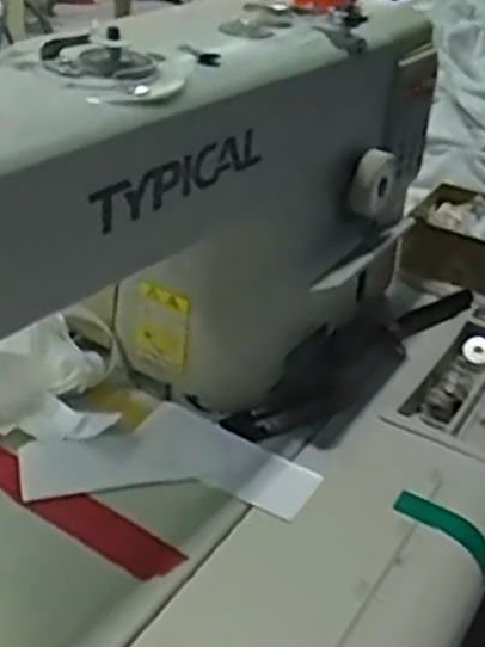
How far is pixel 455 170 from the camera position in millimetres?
862

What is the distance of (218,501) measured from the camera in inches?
18.96

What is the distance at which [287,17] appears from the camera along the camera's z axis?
0.495m

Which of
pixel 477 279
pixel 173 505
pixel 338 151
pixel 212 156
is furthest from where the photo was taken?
pixel 477 279

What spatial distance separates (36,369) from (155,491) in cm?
10.4

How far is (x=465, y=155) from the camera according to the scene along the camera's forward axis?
2.926 feet

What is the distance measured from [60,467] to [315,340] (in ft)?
0.603

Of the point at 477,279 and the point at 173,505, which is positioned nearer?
the point at 173,505

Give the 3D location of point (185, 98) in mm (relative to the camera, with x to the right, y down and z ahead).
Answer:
(-24, -96, 381)

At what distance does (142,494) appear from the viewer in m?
0.486

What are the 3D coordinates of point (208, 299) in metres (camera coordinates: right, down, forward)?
(-0.019, -0.014, 0.517)

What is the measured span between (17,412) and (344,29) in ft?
0.909

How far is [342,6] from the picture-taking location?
476 millimetres

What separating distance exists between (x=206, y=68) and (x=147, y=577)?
238mm

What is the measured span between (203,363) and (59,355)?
85 millimetres

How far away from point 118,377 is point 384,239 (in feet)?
0.606

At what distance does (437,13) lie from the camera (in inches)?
64.47

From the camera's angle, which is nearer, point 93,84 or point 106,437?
point 93,84

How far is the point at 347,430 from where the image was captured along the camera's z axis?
526 millimetres

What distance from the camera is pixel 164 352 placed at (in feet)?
1.766

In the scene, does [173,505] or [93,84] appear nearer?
[93,84]

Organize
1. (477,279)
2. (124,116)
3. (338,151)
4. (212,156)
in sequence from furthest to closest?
(477,279), (338,151), (212,156), (124,116)

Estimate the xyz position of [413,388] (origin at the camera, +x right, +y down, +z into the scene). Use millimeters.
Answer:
(109, 41, 580)
